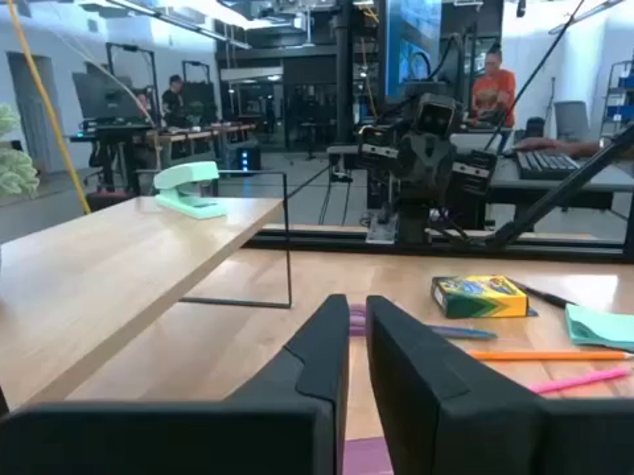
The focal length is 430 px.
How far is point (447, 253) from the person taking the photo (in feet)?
2.443

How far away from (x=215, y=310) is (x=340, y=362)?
1.679 ft

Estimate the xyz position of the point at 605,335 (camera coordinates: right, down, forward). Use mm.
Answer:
(307, 105, 448)

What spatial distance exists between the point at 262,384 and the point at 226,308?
521 mm

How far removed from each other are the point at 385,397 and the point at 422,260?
0.662 m

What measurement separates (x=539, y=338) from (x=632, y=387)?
10.0cm

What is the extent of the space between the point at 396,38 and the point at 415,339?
3.893 ft

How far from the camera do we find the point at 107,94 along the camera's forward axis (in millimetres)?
4193

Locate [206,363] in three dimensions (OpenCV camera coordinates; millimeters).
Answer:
(-114, 130, 441)

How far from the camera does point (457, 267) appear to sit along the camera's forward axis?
0.695 m

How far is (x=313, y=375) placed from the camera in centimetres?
6.5

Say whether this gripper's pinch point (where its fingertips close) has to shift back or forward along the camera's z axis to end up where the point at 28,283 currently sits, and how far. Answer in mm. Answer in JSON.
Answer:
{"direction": "forward", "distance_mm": 162}

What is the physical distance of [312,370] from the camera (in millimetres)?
67

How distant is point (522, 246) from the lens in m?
0.742

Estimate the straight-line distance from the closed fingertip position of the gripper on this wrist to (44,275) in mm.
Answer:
261

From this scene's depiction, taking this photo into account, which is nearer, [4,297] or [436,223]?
[4,297]

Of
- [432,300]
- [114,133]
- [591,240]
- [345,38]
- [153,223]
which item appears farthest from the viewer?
[114,133]

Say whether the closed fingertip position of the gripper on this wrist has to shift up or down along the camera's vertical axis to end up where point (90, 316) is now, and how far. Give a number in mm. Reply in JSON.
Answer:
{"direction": "down", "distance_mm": 22}

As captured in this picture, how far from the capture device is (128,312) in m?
0.230

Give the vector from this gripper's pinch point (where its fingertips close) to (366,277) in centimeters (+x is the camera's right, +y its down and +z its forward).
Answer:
(6.6, 4.2, 55.0)

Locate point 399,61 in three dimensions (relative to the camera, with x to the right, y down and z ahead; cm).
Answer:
(21.8, -46.5, 112.8)

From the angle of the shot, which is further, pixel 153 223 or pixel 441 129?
pixel 441 129

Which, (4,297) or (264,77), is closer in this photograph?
(4,297)

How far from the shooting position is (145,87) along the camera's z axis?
4.577m

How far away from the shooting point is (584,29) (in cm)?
385.7

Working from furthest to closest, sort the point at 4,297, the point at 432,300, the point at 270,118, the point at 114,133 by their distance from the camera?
the point at 270,118 → the point at 114,133 → the point at 432,300 → the point at 4,297

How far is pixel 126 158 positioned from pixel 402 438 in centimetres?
463.9
